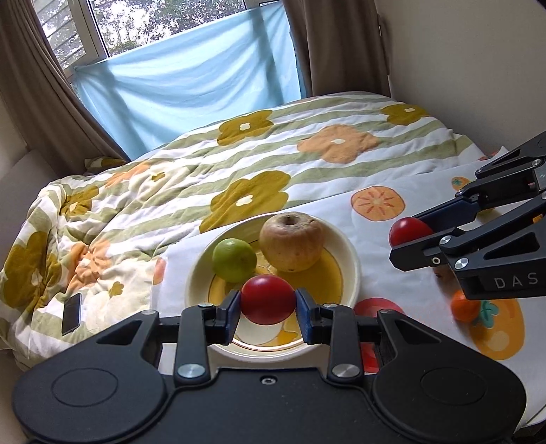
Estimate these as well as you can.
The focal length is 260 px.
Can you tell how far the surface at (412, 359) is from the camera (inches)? 2.4 in.
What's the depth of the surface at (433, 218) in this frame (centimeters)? 15.5 cm.
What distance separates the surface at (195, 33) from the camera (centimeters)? 113.9 cm.
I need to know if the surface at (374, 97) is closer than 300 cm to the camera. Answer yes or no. Yes.
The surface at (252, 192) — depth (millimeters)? 764 mm.
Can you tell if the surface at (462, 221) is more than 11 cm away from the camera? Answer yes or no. Yes.
